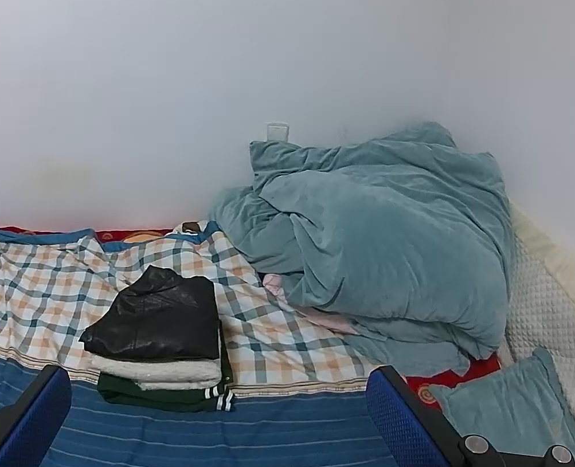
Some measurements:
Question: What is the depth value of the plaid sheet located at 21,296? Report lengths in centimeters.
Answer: That's 86.5 cm.

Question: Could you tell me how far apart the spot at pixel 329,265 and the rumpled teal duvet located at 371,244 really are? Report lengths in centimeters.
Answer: roughly 11.4 cm

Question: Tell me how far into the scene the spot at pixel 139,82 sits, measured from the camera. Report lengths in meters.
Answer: Approximately 1.018 m.

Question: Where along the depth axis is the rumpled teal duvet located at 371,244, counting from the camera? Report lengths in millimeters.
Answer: Its depth is about 826 mm.

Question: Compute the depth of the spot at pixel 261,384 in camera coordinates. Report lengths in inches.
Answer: 31.3 in or so.

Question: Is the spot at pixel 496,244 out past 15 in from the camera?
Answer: Yes

